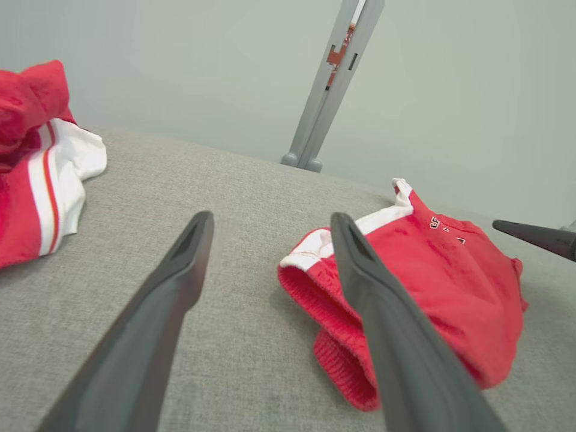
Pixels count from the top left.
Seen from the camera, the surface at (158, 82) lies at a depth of 60.3 centimeters.
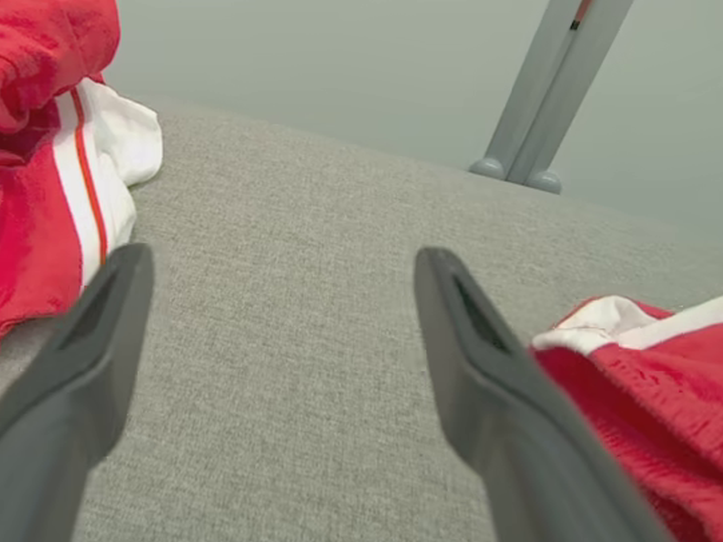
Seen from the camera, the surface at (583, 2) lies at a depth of 69.2 centimeters.
